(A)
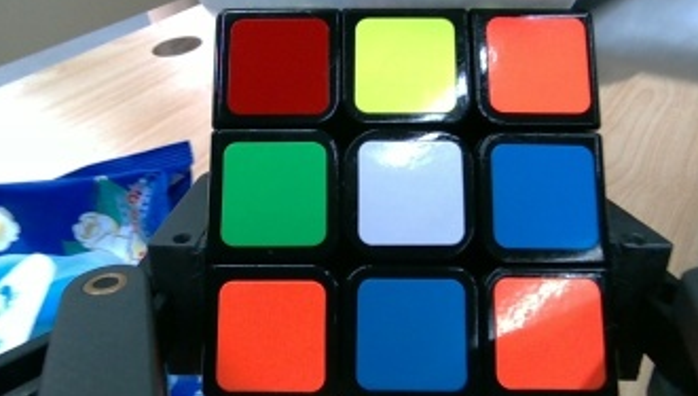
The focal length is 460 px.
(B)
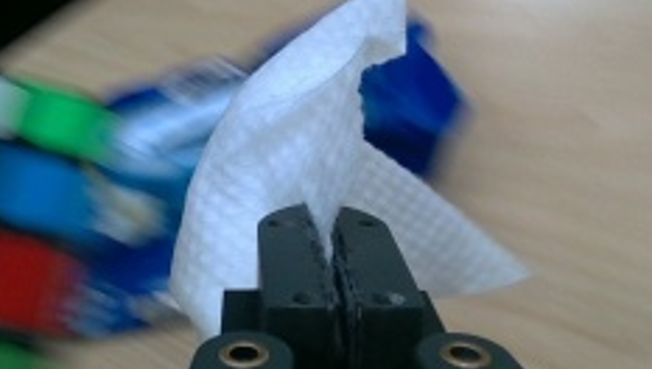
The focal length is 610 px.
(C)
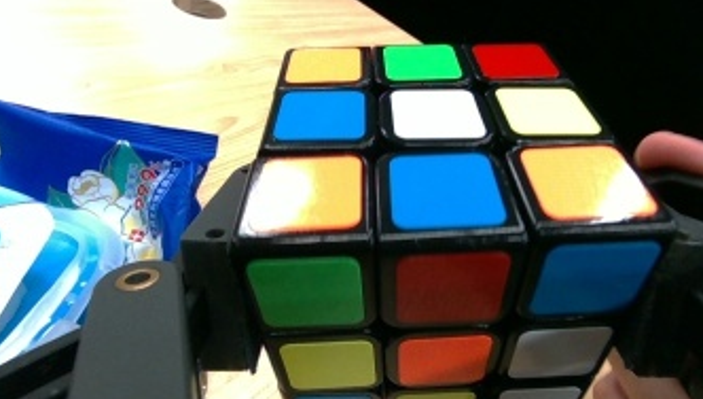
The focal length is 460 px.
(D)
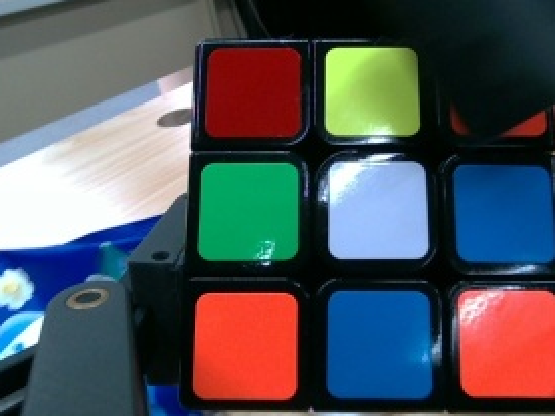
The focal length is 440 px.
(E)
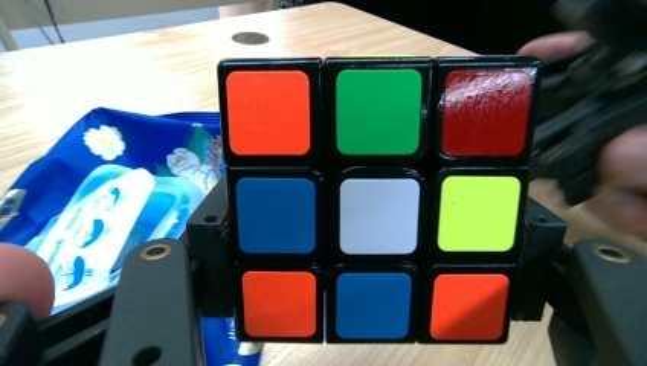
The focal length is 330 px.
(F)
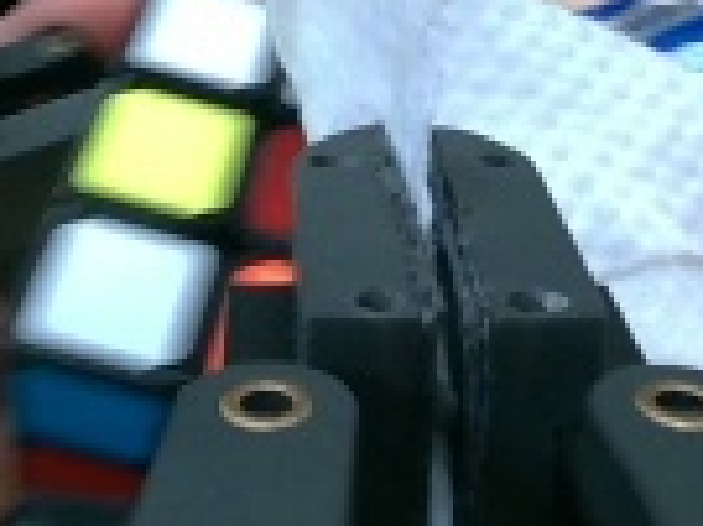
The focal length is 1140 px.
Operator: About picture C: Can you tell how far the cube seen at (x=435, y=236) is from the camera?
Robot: 66 mm
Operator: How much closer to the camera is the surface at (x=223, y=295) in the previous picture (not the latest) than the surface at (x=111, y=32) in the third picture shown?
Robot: 272 mm
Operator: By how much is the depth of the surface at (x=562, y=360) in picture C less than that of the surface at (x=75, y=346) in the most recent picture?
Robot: 33 mm
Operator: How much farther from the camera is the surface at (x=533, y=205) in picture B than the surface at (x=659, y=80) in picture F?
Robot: 118 mm
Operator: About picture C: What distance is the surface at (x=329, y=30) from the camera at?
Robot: 498 mm
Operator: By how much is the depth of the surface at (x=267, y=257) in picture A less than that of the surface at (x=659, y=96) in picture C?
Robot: 816 mm
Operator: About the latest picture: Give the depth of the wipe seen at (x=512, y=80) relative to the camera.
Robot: 134 mm
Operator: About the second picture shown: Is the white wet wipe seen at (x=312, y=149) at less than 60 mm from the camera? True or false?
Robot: False
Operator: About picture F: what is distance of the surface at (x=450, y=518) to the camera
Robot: 86 mm
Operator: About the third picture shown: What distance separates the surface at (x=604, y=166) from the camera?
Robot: 72 mm
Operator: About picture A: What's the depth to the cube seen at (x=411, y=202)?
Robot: 70 mm
